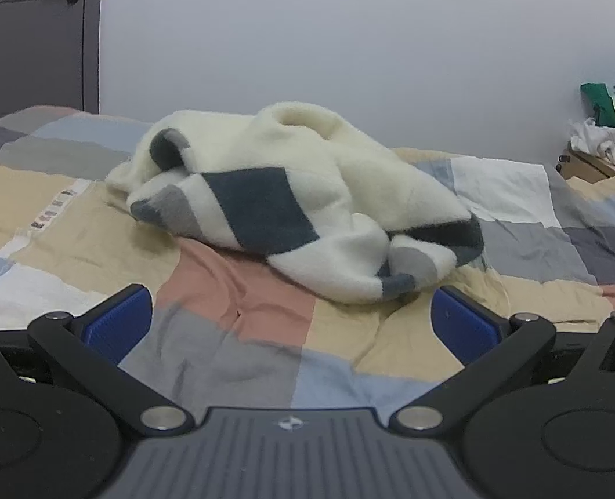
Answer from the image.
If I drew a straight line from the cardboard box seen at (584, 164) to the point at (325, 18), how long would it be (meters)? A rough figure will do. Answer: That's roughly 0.93 m.
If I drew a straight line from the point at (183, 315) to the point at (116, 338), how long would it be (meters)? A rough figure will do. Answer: That's roughly 0.30 m.
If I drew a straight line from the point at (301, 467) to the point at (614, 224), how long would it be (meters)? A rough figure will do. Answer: That's roughly 0.68 m.
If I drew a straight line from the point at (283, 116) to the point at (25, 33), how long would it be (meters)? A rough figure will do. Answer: That's roughly 1.31 m.
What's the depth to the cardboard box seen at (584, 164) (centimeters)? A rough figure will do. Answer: Approximately 117 cm.
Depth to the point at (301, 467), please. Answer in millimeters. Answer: Somewhere near 54 mm.
